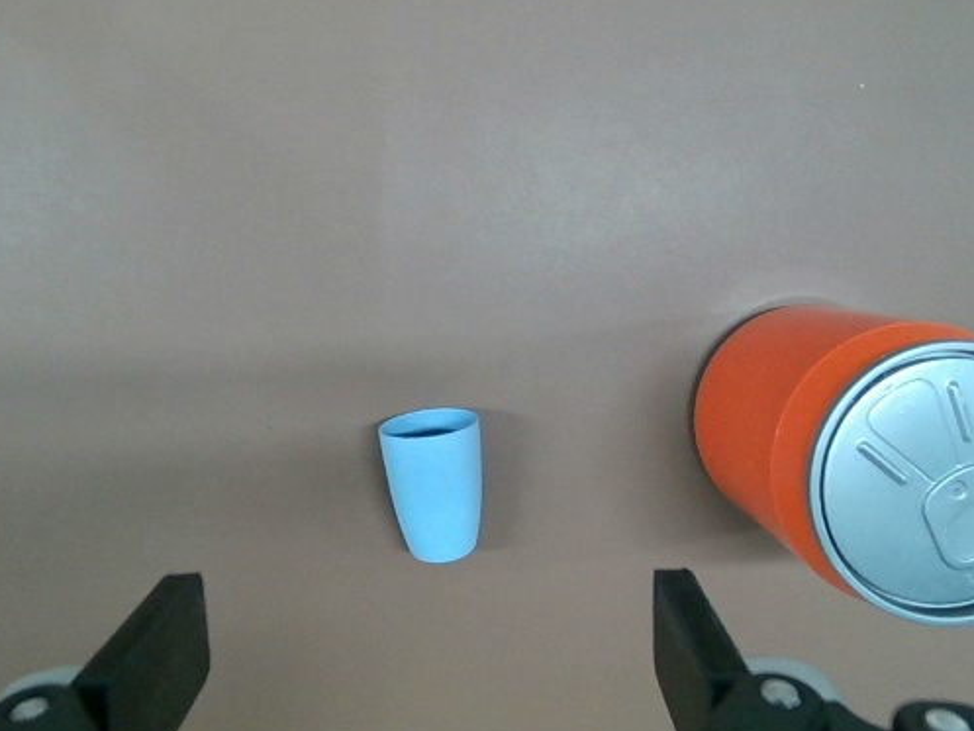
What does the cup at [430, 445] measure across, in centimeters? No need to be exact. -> 7 centimeters.
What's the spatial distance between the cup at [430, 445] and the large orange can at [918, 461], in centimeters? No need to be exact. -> 32 centimeters.
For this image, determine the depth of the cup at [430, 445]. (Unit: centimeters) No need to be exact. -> 57 centimeters.
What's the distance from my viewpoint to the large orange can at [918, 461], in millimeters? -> 429 millimeters.
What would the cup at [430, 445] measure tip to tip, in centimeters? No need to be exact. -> 12 centimeters.
